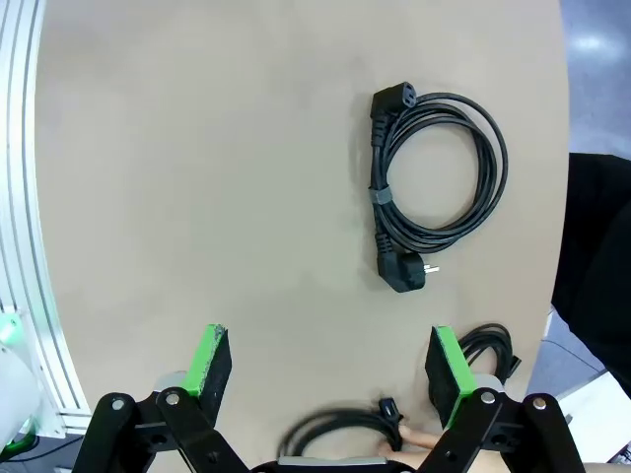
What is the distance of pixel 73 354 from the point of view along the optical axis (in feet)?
0.937

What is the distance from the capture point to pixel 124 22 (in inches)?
9.00

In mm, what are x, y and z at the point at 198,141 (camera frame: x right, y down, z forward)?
(-97, -85, 273)

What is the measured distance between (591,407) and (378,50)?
0.854 metres

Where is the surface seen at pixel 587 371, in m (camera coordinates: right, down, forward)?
(1.856, 0.867, 1.815)

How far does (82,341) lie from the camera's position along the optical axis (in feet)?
0.936

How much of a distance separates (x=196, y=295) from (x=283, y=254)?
8.7 cm

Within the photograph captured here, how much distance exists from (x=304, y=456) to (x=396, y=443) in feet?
0.392

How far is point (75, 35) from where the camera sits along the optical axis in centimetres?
21.9

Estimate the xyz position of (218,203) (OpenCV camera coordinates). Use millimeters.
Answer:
(-82, -35, 289)

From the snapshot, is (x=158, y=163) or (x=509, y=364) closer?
(x=158, y=163)

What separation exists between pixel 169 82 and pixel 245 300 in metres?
0.203

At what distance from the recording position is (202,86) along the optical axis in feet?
0.860

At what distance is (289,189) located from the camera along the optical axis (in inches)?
11.85

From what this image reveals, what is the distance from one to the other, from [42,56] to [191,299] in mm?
269

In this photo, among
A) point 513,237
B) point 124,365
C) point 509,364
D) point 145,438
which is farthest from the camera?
point 509,364

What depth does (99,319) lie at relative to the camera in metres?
0.286

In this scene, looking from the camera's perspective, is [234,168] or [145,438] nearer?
[145,438]

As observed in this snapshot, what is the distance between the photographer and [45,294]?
1.297 ft

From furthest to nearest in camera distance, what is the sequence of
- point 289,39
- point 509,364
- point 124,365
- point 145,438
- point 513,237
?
point 509,364 > point 513,237 > point 124,365 > point 289,39 > point 145,438

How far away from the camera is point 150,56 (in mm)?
244

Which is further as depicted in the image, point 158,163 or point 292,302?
point 292,302

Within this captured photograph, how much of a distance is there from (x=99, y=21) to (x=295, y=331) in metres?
0.344
